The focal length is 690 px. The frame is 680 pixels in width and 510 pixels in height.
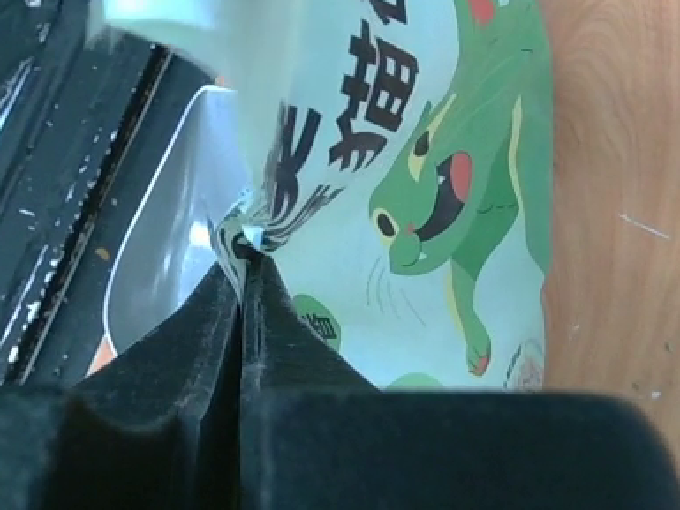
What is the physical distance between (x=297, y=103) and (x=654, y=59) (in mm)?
267

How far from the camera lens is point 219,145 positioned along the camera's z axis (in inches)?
12.33

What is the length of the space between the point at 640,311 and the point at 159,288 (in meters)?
0.211

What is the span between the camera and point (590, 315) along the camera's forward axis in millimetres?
312

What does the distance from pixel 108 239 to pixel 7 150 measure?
73mm

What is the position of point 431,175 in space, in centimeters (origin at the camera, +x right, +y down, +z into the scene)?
(2.5, -2.2, 19.2)

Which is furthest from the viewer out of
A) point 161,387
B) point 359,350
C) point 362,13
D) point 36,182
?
point 36,182

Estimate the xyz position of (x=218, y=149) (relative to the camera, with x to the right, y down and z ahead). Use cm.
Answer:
(-5.7, -4.9, 31.3)

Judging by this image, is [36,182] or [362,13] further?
[36,182]

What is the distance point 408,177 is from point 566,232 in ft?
0.521

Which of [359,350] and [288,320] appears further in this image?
[359,350]

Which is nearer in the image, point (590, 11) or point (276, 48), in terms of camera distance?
point (276, 48)

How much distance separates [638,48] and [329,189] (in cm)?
24.5

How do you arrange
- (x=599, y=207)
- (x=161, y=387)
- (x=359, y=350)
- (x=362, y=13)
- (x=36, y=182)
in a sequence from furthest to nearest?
(x=36, y=182) > (x=599, y=207) > (x=359, y=350) > (x=362, y=13) > (x=161, y=387)

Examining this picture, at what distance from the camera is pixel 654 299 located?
0.311 metres

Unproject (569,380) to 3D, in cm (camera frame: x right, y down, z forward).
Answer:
(9.7, 5.3, 31.0)

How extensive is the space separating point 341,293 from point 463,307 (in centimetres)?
5.7

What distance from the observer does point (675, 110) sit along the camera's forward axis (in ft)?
1.047

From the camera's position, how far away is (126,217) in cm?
34.9

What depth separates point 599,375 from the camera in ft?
1.015

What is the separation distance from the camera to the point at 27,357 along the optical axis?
13.38 inches

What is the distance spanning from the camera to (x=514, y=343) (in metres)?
0.233

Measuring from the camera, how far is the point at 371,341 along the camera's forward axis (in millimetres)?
173
